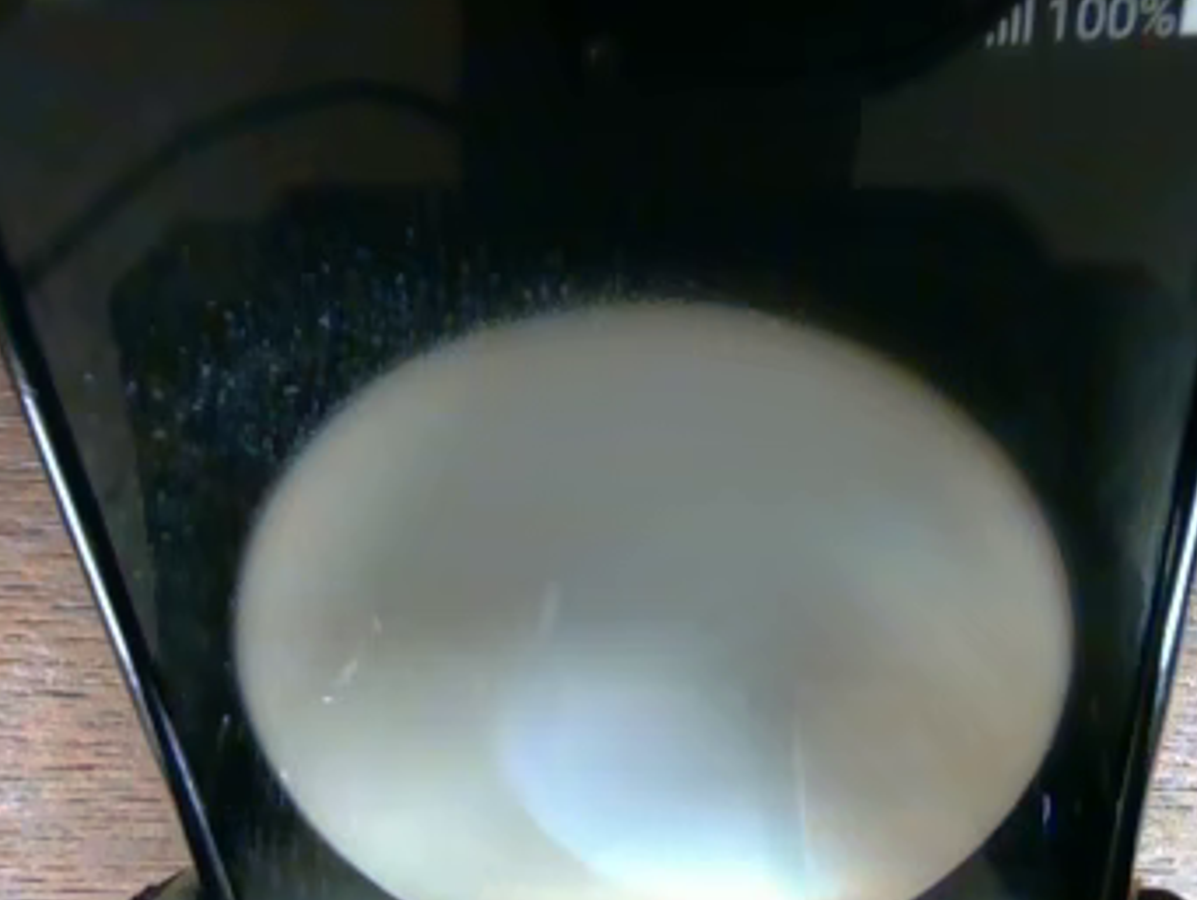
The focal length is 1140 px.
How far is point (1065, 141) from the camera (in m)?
0.061
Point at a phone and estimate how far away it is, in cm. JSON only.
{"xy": [432, 187], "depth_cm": 6.2}
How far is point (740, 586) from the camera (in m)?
0.073
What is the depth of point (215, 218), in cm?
6.4
